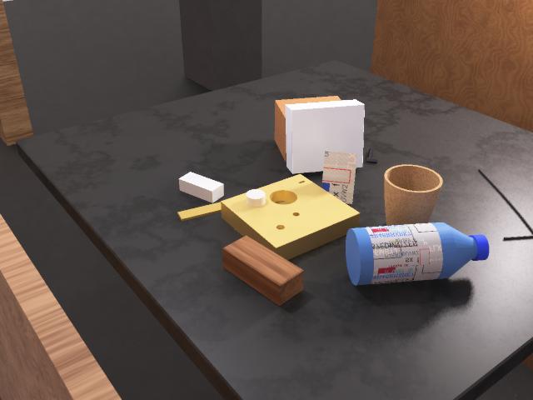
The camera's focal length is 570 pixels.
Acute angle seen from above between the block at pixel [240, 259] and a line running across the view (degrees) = 45
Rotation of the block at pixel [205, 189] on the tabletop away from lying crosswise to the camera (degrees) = 34
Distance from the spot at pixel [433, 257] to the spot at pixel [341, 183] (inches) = 8.3
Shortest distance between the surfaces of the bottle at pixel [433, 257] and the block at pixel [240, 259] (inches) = 2.3
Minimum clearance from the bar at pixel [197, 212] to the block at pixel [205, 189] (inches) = 0.3
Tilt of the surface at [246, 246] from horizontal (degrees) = 0
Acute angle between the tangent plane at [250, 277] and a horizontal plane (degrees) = 90
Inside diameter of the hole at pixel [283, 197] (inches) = 1.5
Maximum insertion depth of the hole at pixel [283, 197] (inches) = 0.7
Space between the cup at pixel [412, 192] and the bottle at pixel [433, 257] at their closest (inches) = 1.2
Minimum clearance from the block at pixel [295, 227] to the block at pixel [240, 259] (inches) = 0.4
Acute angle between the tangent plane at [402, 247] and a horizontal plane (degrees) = 40
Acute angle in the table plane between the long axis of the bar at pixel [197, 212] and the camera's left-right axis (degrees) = 25
